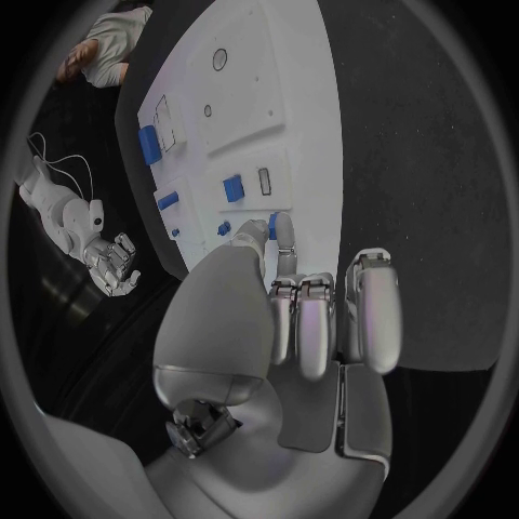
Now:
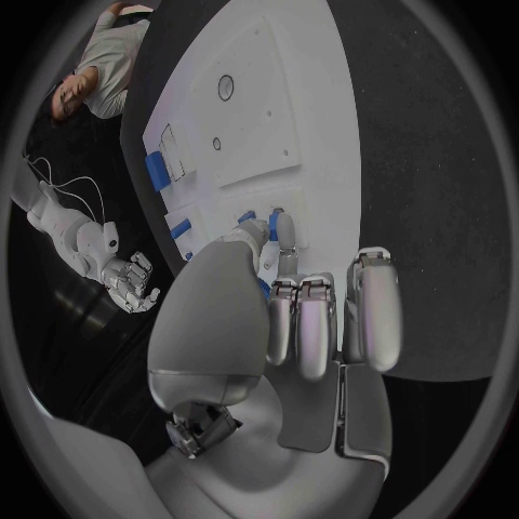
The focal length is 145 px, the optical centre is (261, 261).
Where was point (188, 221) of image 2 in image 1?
[176, 193]
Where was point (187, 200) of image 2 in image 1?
[176, 172]
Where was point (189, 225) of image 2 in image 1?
[177, 198]
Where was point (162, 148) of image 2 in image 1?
[156, 121]
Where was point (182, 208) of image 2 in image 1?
[171, 181]
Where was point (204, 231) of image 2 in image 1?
[192, 204]
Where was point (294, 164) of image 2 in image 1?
[278, 124]
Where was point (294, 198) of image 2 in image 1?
[278, 158]
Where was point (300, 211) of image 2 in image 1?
[283, 171]
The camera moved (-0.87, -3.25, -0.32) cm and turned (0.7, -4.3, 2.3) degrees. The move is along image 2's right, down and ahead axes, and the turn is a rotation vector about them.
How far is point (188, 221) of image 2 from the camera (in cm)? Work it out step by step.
In image 1: (176, 193)
Lens distortion: too large to triangulate
Depth ≈ 23.4 cm
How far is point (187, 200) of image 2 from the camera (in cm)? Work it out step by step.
In image 1: (176, 172)
Lens distortion: too large to triangulate
Depth ≈ 23.3 cm
